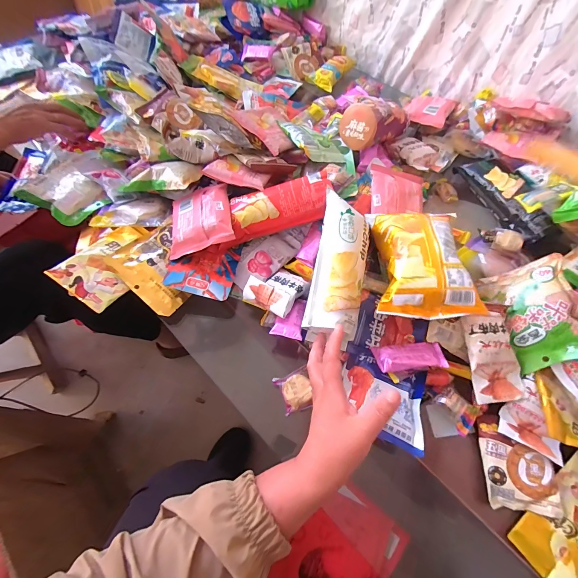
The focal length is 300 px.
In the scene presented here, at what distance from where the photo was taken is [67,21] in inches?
28.50

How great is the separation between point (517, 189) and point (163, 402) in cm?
100.0

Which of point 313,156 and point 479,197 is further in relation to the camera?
point 479,197

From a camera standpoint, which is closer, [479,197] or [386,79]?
[479,197]

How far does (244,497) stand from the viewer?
0.966 ft

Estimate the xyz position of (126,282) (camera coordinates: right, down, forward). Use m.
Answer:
(-0.253, -0.010, 0.471)

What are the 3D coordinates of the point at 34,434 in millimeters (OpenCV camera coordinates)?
(-502, 287, 598)

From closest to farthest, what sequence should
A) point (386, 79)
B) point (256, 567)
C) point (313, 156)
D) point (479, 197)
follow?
point (256, 567)
point (313, 156)
point (479, 197)
point (386, 79)

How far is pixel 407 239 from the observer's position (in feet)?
1.370

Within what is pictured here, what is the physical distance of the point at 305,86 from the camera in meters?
0.771

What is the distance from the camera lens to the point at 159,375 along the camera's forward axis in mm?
910

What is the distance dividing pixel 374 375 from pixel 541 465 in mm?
230

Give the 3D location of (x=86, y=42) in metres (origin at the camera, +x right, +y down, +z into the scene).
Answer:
(-0.409, -0.499, 0.612)

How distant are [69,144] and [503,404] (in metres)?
0.900

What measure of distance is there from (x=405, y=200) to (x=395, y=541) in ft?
2.205

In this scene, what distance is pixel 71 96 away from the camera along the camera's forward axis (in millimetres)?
612

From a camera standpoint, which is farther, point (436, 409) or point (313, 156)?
point (313, 156)

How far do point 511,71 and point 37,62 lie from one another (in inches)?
43.03

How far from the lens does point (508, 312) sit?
0.450m

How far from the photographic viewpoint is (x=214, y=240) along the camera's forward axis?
46.1cm

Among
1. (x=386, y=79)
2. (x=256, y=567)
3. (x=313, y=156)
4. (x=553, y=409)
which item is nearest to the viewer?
(x=256, y=567)

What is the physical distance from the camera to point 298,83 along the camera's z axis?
2.465 ft

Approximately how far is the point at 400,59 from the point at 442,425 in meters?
0.806
